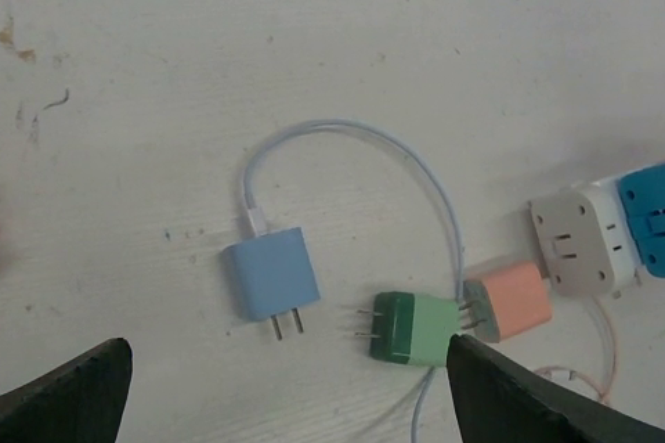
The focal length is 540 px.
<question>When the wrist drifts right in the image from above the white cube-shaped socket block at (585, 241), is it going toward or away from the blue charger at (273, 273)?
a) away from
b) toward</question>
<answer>a</answer>
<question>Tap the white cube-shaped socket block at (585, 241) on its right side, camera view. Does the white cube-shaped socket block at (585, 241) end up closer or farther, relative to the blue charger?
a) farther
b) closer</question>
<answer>b</answer>
